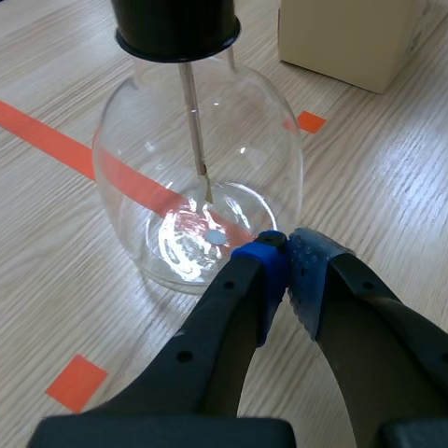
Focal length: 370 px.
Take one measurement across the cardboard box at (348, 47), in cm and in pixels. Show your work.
Actual size ≈ 11.3 cm
Endpoints: (277, 47), (419, 47)
Apparent size = 419 − 277 = 142 px
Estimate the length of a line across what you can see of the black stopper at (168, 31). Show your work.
Actual size ≈ 3.7 cm
Endpoints: (116, 31), (239, 31)
Apparent size = 239 − 116 = 123 px
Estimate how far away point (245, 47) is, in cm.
31.8
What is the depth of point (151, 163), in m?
0.129
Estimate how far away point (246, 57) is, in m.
0.310
